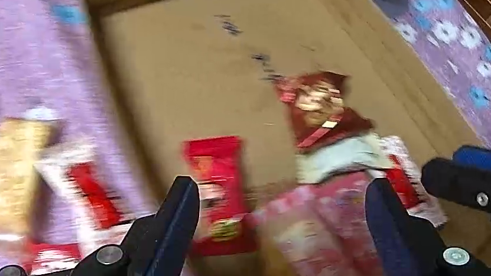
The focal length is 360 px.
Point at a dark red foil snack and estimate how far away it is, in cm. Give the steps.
Position in the image: (321, 120)
Edges: (313, 73), (336, 140)
Apparent size = √((336 − 313)² + (140 − 73)²) = 71 px
Actual size ≈ 4.6 cm
Distance from the camera = focal length × actual size / apparent size = 360 × 4.6 / 71 = 23.3 cm
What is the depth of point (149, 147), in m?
0.209
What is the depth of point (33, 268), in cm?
13.9
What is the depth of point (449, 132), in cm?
25.7
